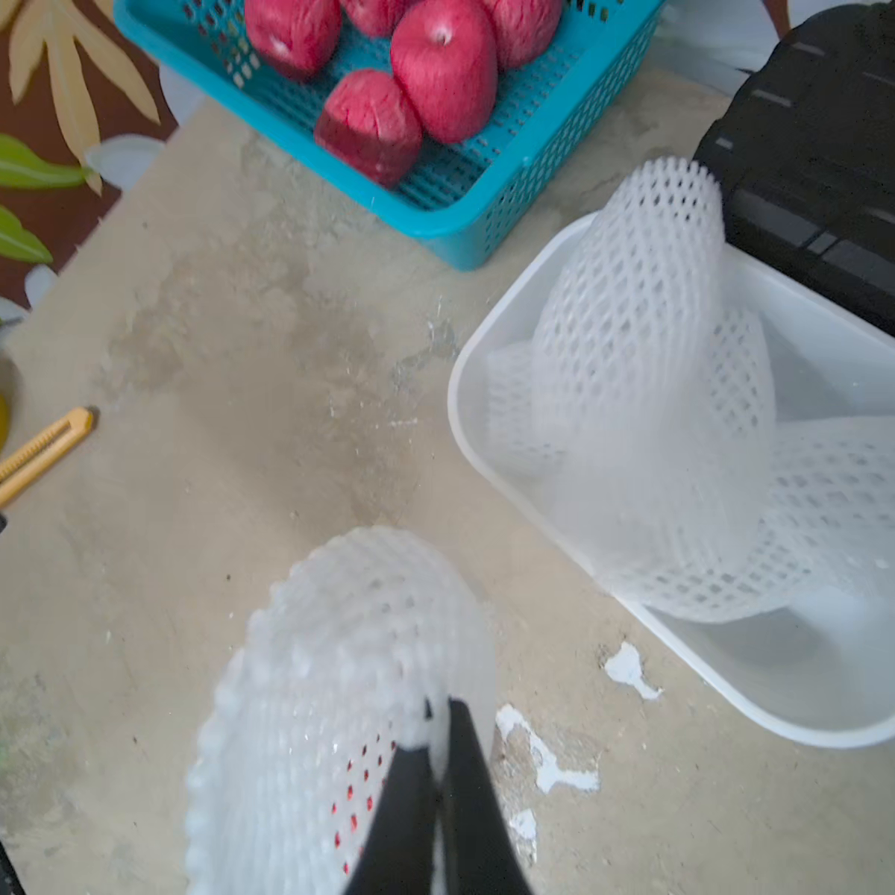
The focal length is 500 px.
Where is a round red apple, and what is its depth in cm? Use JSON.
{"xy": [443, 42], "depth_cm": 32.8}
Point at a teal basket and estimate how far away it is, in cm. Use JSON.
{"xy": [462, 206], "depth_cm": 25.1}
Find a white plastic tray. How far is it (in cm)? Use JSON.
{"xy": [831, 669], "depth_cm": 23.7}
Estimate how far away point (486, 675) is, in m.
0.116
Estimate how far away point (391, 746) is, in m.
0.099
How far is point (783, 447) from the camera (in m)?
0.230
